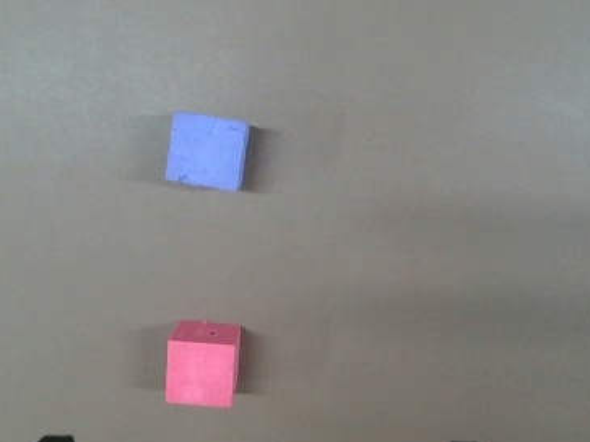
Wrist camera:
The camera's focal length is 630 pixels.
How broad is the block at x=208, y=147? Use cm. 6.4
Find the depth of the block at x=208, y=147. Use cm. 53.0
